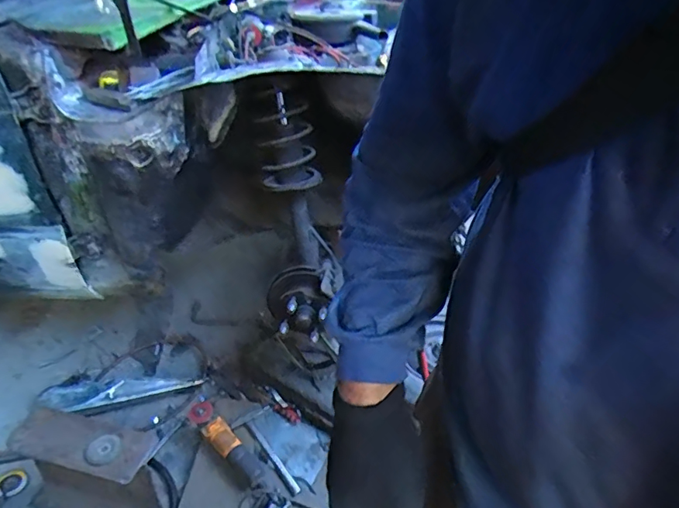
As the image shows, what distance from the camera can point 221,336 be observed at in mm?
1813

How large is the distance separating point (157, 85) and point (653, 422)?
1.165 m

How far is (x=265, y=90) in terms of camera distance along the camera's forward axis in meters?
1.167

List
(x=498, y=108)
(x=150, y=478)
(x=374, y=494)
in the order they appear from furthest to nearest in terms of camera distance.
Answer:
1. (x=150, y=478)
2. (x=374, y=494)
3. (x=498, y=108)

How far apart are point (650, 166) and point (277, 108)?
1.047 metres

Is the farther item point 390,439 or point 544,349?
point 390,439

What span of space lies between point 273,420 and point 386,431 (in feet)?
3.897

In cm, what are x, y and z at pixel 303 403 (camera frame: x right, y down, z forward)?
(-11.0, 45.5, 149.3)

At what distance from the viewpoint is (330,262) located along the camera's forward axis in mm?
1293

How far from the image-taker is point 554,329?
0.917 feet

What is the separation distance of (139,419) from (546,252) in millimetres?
1516

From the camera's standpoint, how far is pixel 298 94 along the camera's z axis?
1.160 meters

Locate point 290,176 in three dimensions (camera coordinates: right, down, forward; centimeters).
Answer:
(-12.1, -19.0, 120.5)

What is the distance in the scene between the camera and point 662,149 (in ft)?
0.666

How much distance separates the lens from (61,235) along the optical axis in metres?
1.090

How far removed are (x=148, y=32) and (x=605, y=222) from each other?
1.229 meters

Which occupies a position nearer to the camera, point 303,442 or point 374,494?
point 374,494

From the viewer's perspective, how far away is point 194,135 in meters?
1.167

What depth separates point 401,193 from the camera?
38.1 cm

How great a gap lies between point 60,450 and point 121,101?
777 mm

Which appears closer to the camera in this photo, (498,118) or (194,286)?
(498,118)

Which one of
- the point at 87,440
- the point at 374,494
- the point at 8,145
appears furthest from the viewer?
the point at 87,440

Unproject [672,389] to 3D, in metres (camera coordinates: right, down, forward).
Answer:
(0.153, 0.062, 0.226)
